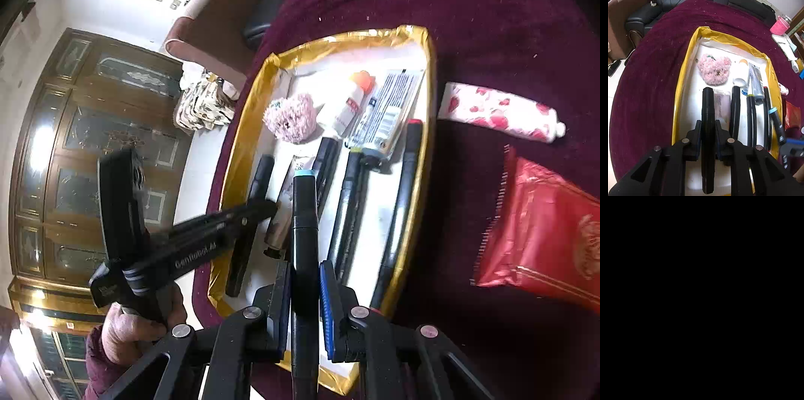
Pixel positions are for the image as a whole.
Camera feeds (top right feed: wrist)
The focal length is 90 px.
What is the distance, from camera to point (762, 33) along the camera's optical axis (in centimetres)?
29.3

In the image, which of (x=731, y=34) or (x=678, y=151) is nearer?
(x=678, y=151)

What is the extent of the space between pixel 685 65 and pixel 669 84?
49 mm

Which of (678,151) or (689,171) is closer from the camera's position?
(678,151)

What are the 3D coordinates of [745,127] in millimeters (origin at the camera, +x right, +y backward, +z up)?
(69, -146, -51)

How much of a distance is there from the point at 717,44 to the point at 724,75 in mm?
80

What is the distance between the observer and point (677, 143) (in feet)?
0.24

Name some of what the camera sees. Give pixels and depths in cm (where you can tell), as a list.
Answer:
- pink cup (779, 26)
- gold-rimmed white tray (680, 84): 9.5 cm
- thick black marker (707, 108): 10.8 cm
- red packet (793, 116)

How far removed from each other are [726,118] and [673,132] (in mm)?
85

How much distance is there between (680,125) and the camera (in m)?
0.12

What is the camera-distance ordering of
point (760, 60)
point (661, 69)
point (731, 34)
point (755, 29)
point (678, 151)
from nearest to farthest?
point (678, 151) < point (661, 69) < point (760, 60) < point (731, 34) < point (755, 29)

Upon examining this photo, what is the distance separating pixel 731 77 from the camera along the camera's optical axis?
166mm

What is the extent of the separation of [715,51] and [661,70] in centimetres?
11.3

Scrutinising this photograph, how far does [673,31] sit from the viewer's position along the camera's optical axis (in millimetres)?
171

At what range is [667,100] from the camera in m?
0.13

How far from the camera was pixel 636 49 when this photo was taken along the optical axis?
0.14 meters

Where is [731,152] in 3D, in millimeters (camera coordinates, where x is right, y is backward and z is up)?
(21, -65, -45)

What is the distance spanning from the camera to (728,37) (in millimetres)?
150
